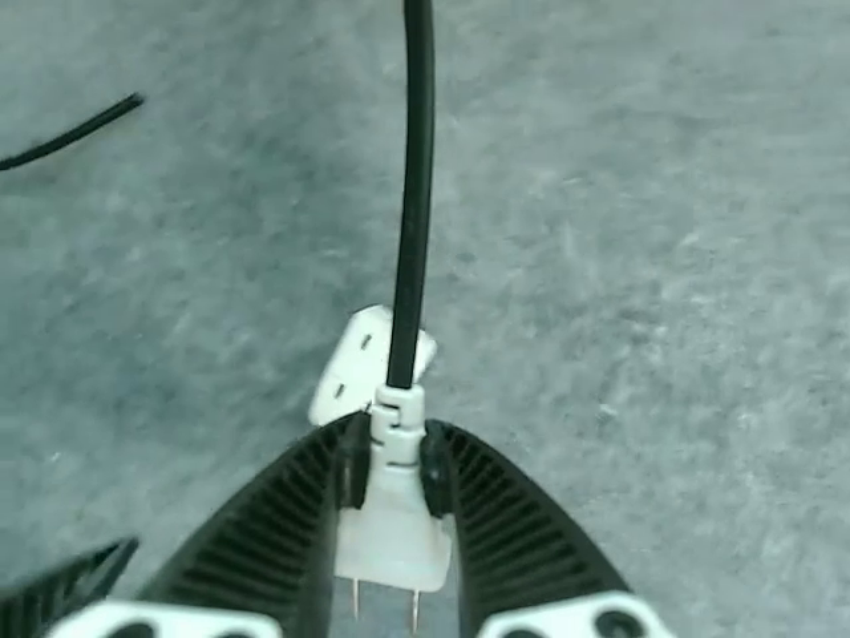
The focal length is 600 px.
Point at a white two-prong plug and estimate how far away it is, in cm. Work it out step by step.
Position in the image: (391, 541)
Edges: (392, 586), (402, 390)
Span in pixels = sqrt((402 - 392)^2 + (586 - 390)^2) = 196 px
Actual span: about 4.3 cm
Depth = focal length * actual span / span in pixels = 600 * 4.3 / 196 = 13.2 cm
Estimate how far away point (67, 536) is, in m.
0.260
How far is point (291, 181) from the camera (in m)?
0.239
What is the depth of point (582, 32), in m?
0.219
